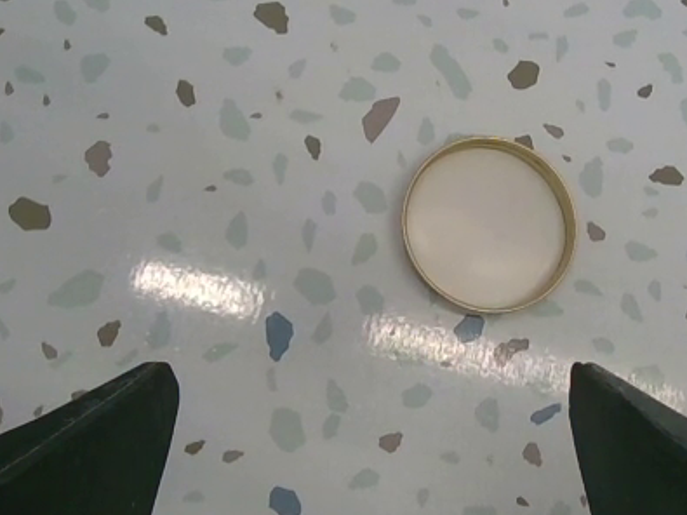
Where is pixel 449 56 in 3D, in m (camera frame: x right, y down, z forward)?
(0.054, -0.103, 0.345)

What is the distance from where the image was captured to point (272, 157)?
32.8cm

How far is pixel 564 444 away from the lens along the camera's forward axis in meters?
0.308

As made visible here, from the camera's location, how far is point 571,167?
33.6 cm

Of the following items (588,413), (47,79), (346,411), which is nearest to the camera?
(588,413)

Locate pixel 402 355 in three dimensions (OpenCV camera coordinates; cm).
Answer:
(2.8, 4.5, 31.3)

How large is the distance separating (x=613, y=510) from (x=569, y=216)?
0.752 feet

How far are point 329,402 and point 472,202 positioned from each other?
0.384ft

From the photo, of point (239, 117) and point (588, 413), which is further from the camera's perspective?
point (239, 117)

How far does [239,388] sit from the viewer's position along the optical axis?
30.6 centimetres

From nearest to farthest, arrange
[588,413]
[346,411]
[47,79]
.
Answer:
1. [588,413]
2. [346,411]
3. [47,79]

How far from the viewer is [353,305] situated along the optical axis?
316 mm

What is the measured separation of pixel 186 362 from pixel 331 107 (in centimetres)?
13.9

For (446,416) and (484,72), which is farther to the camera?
(484,72)

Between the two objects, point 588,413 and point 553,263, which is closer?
point 588,413

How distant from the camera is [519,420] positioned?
0.310m

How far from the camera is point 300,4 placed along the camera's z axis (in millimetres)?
346

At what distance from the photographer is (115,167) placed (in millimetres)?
323

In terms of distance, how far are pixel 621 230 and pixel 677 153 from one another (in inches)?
2.15

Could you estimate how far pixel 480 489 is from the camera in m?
0.302

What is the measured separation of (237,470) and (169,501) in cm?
3.1

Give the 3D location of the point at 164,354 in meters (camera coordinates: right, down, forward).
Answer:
(-0.078, 0.043, 0.307)

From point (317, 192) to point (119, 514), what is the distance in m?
0.220
